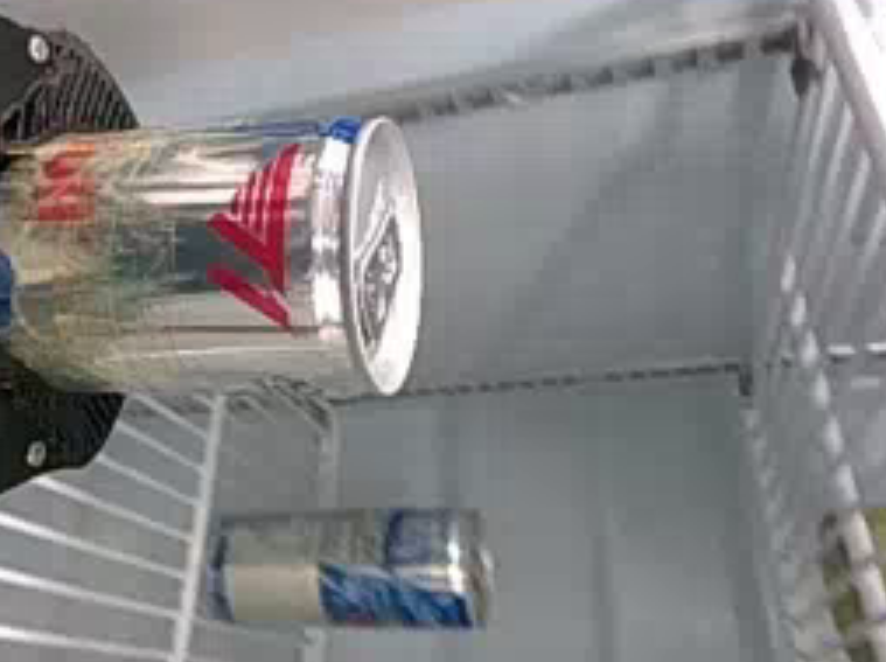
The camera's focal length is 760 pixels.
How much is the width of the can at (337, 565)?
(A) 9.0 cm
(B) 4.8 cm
B

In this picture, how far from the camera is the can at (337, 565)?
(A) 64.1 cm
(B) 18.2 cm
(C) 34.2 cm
C

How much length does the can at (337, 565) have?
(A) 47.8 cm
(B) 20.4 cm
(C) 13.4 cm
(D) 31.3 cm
C

